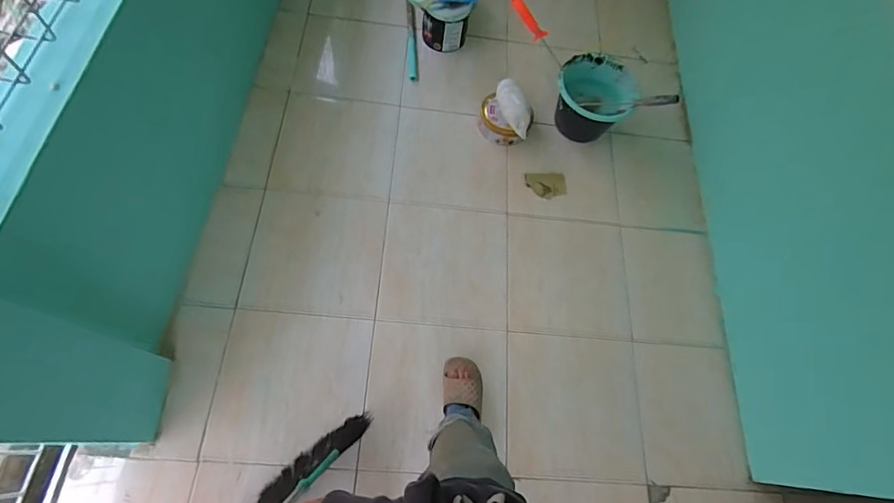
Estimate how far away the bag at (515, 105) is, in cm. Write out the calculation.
Opposite edges: (499, 82), (525, 139)
Real size ≈ 21.1 cm
Size in pixels = √((525 - 499)² + (139 - 82)²) = 63 px
Focal length ≈ 450 px
Distance = focal length · real size / size in pixels = 450 · 21.1 / 63 = 150.7 cm
